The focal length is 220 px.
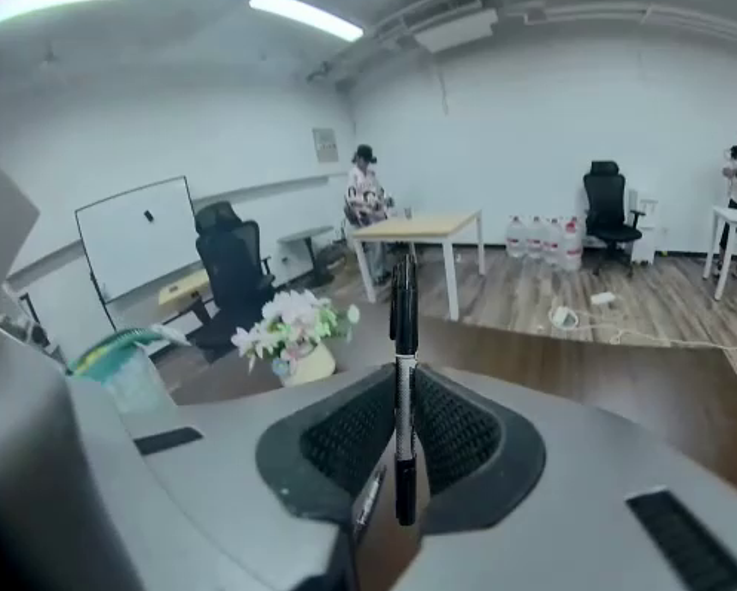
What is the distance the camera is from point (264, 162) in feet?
8.555

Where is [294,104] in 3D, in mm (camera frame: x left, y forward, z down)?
(1228, 2588, -2731)

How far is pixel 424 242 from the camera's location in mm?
3694

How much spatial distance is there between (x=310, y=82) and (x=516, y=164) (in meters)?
3.382

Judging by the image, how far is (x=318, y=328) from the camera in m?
0.425

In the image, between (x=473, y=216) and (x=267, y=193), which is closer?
(x=473, y=216)

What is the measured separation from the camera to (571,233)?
1641 mm

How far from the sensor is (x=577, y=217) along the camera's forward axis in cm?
182.5

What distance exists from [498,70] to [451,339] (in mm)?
3297

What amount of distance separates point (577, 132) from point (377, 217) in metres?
2.598

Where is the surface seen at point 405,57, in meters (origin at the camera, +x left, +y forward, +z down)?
(-0.393, 2.182, -3.505)

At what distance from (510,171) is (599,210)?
3.914ft

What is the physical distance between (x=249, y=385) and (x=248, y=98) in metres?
3.417

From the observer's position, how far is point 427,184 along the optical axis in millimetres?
3042

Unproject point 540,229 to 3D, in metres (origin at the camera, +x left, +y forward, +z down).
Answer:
(-2.014, 2.073, -0.730)

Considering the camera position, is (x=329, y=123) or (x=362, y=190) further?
(x=329, y=123)

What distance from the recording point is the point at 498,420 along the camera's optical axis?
2.75 inches

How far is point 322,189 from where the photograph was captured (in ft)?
11.039

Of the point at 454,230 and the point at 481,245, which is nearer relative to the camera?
the point at 454,230

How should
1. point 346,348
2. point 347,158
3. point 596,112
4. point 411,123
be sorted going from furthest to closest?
point 347,158, point 411,123, point 596,112, point 346,348

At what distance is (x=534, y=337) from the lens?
421 millimetres

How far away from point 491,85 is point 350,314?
326.8 cm

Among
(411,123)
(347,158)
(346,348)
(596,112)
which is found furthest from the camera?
(347,158)
